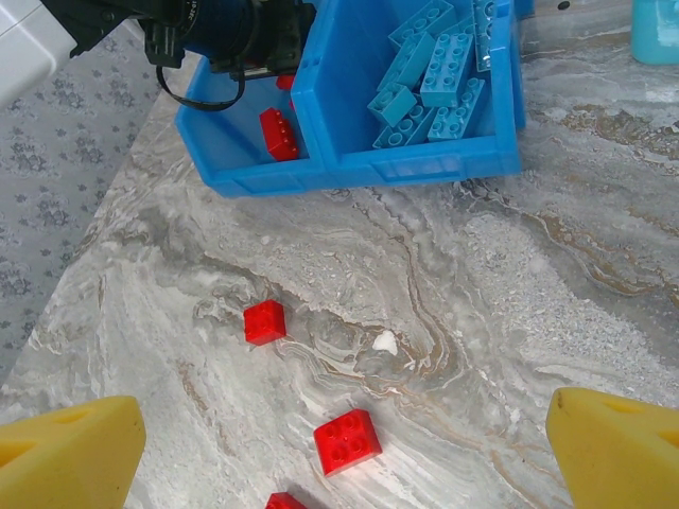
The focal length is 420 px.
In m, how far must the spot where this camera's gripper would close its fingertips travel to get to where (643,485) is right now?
0.055

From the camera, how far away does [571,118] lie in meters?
0.332

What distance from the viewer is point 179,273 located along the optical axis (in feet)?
1.576

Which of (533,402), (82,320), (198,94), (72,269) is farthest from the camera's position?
(72,269)

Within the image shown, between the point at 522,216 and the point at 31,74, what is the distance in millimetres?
331

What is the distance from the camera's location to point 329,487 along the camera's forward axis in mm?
303

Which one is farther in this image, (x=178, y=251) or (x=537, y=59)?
(x=178, y=251)

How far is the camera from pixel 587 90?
335 millimetres

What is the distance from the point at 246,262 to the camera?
17.16 inches

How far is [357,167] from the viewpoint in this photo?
34.6 cm

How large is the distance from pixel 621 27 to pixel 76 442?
1.480 feet

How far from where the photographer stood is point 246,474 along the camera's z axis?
0.338 m

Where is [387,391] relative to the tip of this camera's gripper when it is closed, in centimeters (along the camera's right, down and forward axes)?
(3.4, 6.8, 21.8)

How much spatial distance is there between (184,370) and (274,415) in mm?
124

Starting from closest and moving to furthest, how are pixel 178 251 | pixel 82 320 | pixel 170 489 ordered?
pixel 170 489, pixel 178 251, pixel 82 320

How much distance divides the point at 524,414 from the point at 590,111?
239 millimetres

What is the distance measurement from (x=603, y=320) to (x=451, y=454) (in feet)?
0.433

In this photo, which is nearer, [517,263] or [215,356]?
[517,263]

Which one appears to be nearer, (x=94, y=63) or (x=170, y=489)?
(x=170, y=489)

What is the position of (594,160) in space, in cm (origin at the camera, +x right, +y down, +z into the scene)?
(19.1, -7.1, 30.9)

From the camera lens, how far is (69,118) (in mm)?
636

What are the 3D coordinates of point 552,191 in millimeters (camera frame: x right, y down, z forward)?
(162, -49, 315)

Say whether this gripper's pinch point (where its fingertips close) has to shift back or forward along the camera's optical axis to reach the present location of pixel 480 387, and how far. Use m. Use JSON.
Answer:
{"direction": "forward", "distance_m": 0.190}

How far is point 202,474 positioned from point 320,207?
267 mm

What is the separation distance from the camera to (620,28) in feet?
1.129

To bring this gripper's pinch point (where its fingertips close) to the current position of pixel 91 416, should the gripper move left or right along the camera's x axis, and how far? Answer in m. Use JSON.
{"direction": "left", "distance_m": 0.049}

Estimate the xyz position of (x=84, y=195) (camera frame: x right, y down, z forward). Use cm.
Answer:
(-41.7, -9.6, 66.7)
